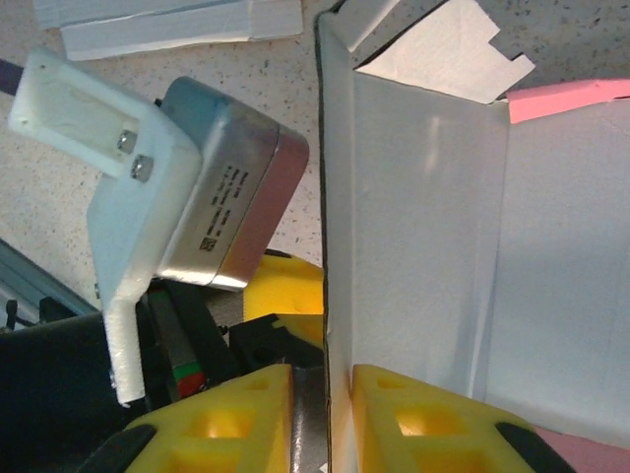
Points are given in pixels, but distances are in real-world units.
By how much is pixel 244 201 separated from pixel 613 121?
19.4 cm

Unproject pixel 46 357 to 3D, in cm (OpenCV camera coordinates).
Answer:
(-7.3, 3.2, 10.4)

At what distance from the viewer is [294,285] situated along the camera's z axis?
0.530 ft

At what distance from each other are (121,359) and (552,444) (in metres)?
0.25

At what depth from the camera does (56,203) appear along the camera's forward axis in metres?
0.42

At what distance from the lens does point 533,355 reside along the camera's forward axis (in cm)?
22.9

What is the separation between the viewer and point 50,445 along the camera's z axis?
0.10 metres

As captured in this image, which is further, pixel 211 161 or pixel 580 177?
pixel 580 177

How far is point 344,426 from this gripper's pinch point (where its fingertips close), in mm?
11

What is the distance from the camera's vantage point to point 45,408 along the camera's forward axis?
0.10 m

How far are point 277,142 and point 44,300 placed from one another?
513mm

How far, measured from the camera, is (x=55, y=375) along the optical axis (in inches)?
3.97

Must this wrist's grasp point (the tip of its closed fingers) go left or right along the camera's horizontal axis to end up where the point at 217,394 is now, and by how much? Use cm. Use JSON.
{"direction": "left", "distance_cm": 2.1}

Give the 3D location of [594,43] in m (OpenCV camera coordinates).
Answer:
(0.133, -0.094, 0.183)

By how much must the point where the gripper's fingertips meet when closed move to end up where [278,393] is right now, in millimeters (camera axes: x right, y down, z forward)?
(-9, -5, -19)

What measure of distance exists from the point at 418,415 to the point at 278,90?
0.792 feet

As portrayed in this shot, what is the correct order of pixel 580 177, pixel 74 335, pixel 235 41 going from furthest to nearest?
pixel 235 41, pixel 580 177, pixel 74 335

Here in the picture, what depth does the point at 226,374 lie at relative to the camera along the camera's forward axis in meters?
0.10

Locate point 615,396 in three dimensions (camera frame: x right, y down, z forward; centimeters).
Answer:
(16.8, 8.7, 21.4)

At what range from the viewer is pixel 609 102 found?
0.609 ft

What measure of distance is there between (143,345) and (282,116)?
0.20 m

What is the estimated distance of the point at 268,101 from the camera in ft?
0.89

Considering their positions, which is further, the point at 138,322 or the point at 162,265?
the point at 138,322

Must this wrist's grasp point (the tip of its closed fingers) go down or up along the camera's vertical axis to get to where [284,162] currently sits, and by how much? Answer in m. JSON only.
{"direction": "up", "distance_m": 0.053}

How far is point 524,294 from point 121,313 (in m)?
0.21

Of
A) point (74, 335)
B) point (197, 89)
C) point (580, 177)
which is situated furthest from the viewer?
point (580, 177)

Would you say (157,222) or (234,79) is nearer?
(157,222)
